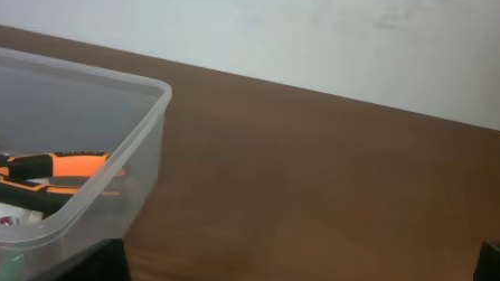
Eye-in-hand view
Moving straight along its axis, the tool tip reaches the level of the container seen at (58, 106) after 23.5 centimeters.
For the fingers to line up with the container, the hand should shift 22.2 centimeters to the left.
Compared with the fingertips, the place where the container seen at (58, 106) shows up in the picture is higher.
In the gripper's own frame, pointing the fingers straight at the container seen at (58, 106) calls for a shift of 22.2 centimeters to the left and 5.2 centimeters down.
